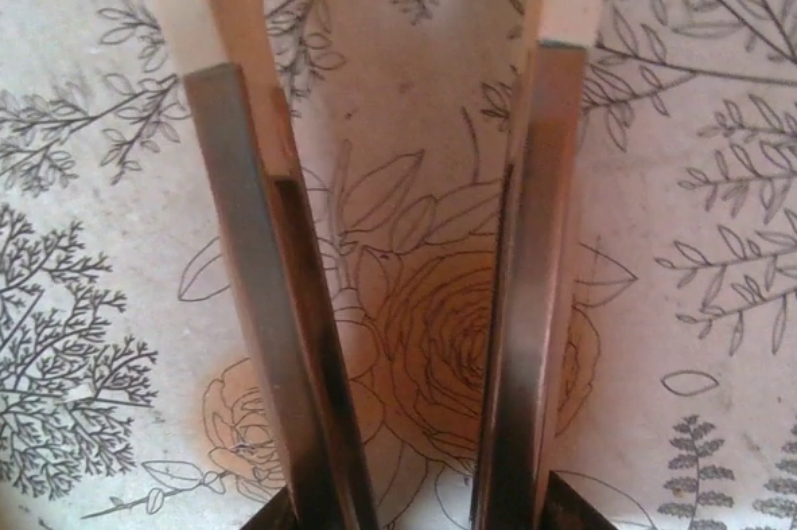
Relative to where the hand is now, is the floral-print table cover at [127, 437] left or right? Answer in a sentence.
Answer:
To bring the tool in line with the floral-print table cover at [127, 437], nudge it left.
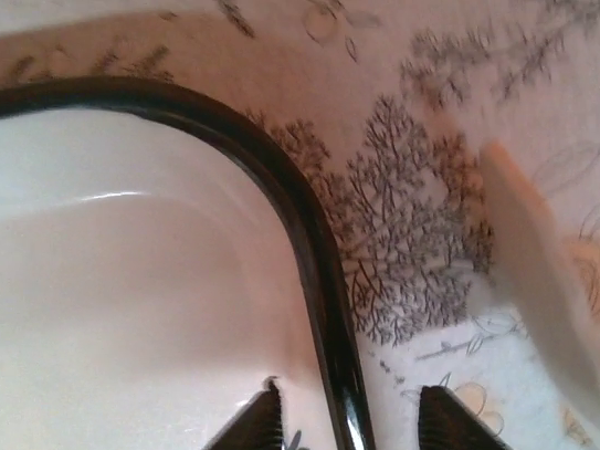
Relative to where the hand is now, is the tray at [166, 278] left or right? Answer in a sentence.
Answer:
To bring the tool in line with the tray at [166, 278], nudge it left.
